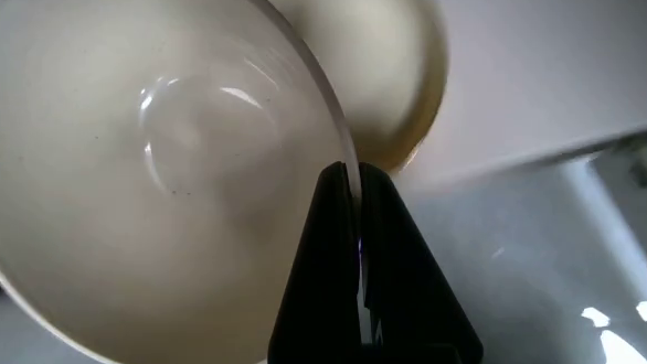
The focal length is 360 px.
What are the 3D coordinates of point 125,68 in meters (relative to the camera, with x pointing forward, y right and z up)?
(0.166, -0.091, 0.052)

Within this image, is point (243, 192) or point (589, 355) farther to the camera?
point (589, 355)

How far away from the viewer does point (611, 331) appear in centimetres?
52.0

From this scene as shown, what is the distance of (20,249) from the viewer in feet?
0.509

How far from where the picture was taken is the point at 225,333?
16.0cm

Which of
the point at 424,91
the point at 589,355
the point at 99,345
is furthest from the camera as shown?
the point at 589,355

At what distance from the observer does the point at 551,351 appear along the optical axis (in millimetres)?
547

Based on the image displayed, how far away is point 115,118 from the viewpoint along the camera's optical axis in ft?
0.582

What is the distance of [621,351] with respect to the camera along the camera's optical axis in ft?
1.692

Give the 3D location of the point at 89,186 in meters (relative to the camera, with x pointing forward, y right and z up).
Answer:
(0.179, -0.115, -0.002)

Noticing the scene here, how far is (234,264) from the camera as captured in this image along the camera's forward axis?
0.589 feet

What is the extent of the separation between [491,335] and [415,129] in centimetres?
50.0

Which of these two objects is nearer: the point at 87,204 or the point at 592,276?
the point at 87,204

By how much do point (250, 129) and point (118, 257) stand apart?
90 mm

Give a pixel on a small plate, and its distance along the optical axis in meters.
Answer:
(401, 63), 0.225 meters

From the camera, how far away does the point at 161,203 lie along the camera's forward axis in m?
0.189

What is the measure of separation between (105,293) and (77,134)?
77 mm

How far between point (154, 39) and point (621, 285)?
2.143 ft
